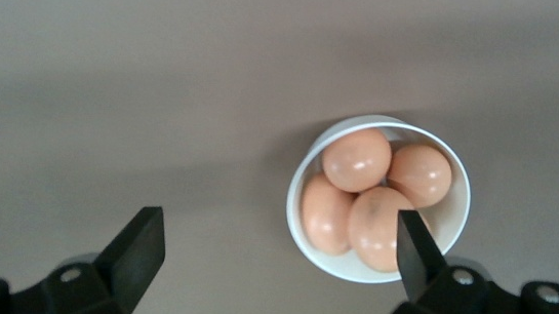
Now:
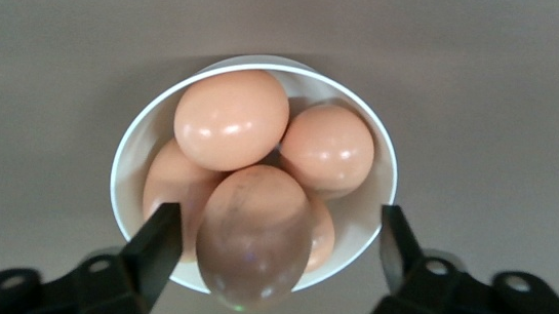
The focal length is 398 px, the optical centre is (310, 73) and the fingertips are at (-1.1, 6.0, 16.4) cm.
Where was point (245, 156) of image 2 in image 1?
[369, 181]
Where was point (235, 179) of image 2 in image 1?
[366, 196]
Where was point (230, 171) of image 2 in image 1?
[360, 192]
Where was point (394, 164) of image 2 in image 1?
[466, 180]
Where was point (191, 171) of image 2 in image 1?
[334, 195]
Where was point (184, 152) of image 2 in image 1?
[332, 182]
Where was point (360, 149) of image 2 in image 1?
[442, 171]
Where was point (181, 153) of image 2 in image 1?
[328, 184]
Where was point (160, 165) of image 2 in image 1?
[313, 194]
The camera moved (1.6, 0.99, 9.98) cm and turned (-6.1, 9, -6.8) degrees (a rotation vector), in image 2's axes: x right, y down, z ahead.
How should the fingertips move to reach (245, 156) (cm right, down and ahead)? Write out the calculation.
Match in image 1: (369, 181)
Lens distortion: small
With the camera's turn undone = (369, 181) rotated by (6.1, -9, 6.8) degrees = (295, 138)
Disparity in x = 295 - 245 = 50 px
Pixels from centre = 295 - 310 = -15 px
Depth = (focal length · move right - pixels from centre · move ahead) / disparity = (398 · 1.6 - (-15) · 9.98) / 50 = (636.8 - (-149.7)) / 50 = 786.5 / 50 = 15.7 cm
Right of the camera = (x - centre x) · depth / focal length = (245 - 310) · 15.7 / 398 = -2.6 cm
Down from the camera = (y - centre y) · depth / focal length = (156 - 73) · 15.7 / 398 = 3.3 cm
Offset = (right, down, depth) - fingertips = (-2.6, 3.3, 15.7) - (-1.1, 6.0, 16.4) = (-1.5, -2.7, -0.7) cm
Is that point where the fingertips would close? no
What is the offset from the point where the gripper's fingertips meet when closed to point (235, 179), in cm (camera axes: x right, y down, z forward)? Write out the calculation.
Match in image 1: (366, 196)
Lens distortion: small
With the camera's turn undone = (366, 196) rotated by (6.1, -9, 6.8) degrees = (291, 152)
Disparity in x = 291 - 235 = 56 px
Pixels from centre = 291 - 310 = -19 px
Depth = (focal length · move right - pixels from centre · move ahead) / disparity = (398 · 1.6 - (-19) · 9.98) / 56 = (636.8 - (-189.62)) / 56 = 826.42 / 56 = 14.8 cm
Right of the camera = (x - centre x) · depth / focal length = (235 - 310) · 14.8 / 398 = -2.8 cm
Down from the camera = (y - centre y) · depth / focal length = (179 - 73) · 14.8 / 398 = 3.9 cm
Offset = (right, down, depth) - fingertips = (-2.8, 3.9, 14.8) - (-1.1, 6.0, 16.4) = (-1.7, -2.1, -1.6) cm
Is that point where the fingertips would close? no
